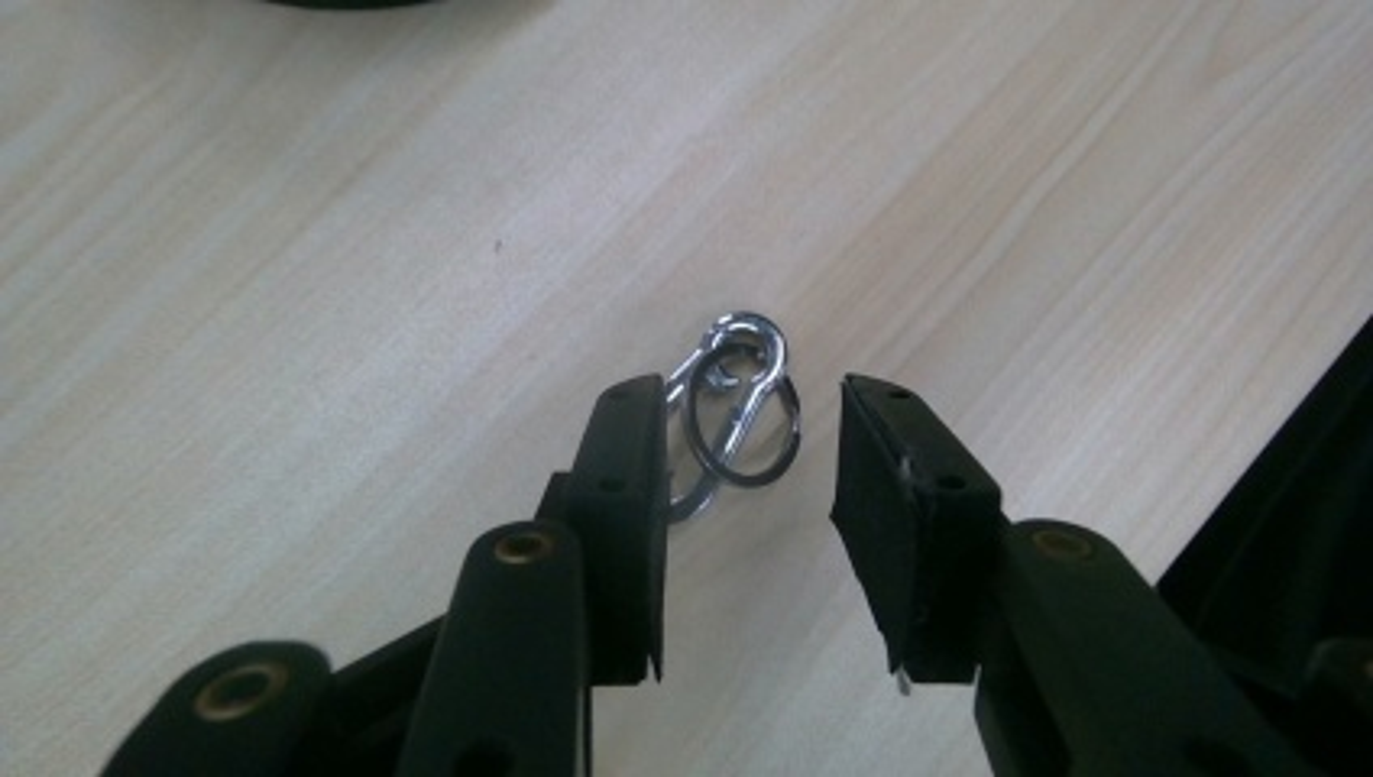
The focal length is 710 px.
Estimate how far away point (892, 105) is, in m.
0.160
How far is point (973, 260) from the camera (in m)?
0.161
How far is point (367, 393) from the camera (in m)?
0.143
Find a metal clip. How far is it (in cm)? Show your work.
Pixel: (739, 335)
Edges: (728, 316), (736, 484)
Size in pixels = sqrt((736 - 728)^2 + (484 - 316)^2) = 168 px
True size ≈ 3.6 cm
Depth = focal length * true size / size in pixels = 710 * 3.6 / 168 = 15.2 cm
